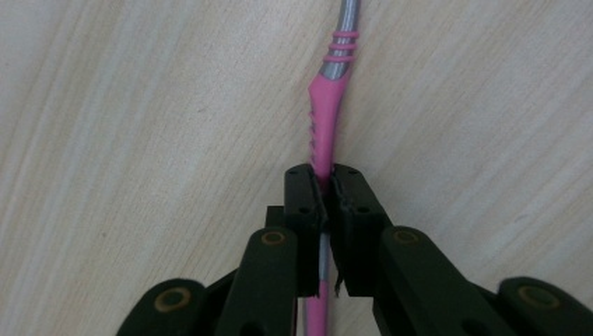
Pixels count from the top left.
<question>how far away is the toothbrush at <326, 126> from the camera in this shot
Round it. Tell me briefly.</question>
<answer>The camera is 4 inches from the toothbrush at <326, 126>.</answer>
<question>Pick the farther one: the surface at <479, 72> or the surface at <31, 279>. Tell me briefly.</question>
<answer>That would be the surface at <31, 279>.</answer>
<question>What is the depth value of the surface at <393, 205>? Round it. Tell me briefly.</question>
<answer>4 inches or so.</answer>
<question>Kindly provide the distance between the surface at <133, 136> and the toothbrush at <326, 126>. Round it. Tell me briefly.</question>
<answer>They're about 3 inches apart.</answer>
